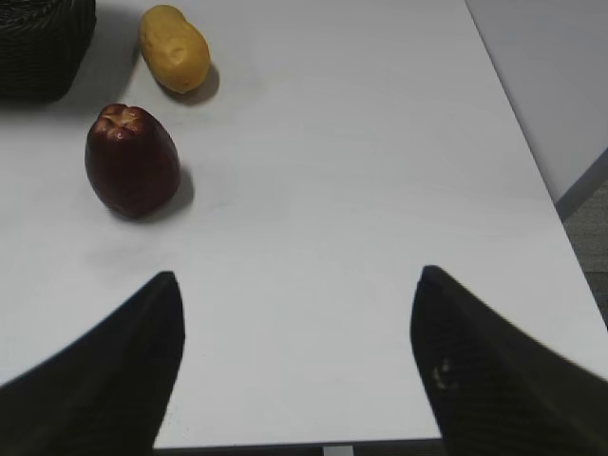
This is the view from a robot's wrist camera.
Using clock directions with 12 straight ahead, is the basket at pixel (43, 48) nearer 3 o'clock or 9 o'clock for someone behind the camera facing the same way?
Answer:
9 o'clock
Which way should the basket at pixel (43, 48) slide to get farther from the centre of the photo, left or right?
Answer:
Left
